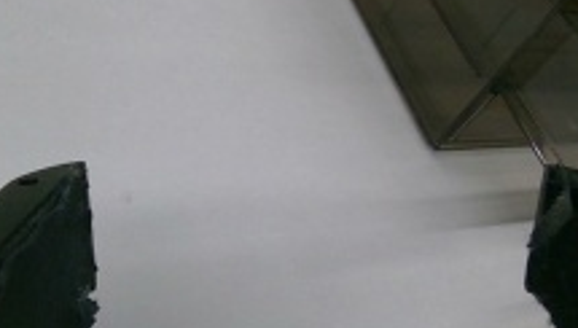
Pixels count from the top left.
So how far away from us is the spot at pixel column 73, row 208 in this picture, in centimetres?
Around 8.7 cm.
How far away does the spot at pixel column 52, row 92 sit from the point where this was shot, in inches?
The depth is 6.9 in.
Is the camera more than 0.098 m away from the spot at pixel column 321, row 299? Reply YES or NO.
YES
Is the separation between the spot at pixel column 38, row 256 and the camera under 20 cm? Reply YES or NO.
YES
